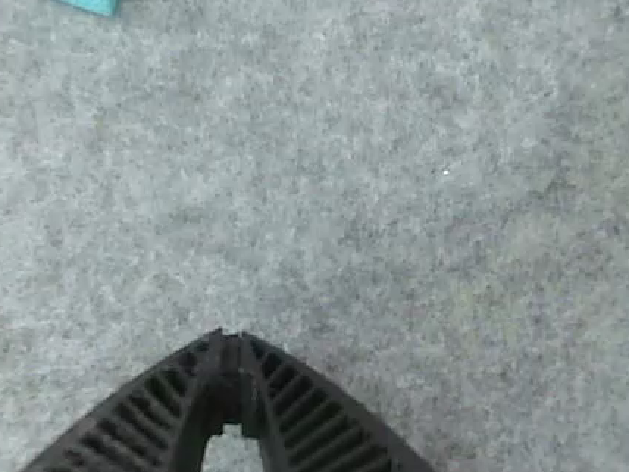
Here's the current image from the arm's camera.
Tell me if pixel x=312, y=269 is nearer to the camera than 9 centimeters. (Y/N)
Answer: N.
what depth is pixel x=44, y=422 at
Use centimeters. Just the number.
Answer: 13.0
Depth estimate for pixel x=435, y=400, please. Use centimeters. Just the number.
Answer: 13.3
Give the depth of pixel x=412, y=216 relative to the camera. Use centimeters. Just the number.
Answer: 13.7
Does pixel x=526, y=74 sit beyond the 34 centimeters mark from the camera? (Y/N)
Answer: N.
